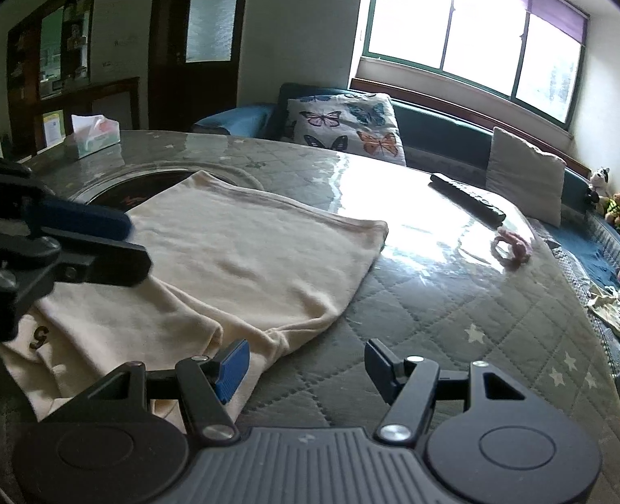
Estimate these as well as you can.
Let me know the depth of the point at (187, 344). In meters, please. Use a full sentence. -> The depth of the point at (187, 344) is 0.183 m.
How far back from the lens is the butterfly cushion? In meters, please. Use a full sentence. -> The distance between the lens and the butterfly cushion is 1.492 m.
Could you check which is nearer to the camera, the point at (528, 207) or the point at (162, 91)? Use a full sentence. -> The nearer to the camera, of the point at (528, 207) and the point at (162, 91), is the point at (528, 207).
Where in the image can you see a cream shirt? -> (242, 255)
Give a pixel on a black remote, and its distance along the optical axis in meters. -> (467, 196), 0.482 m
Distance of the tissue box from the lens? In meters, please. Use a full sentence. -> The distance from the camera to the tissue box comes out to 0.496 m.
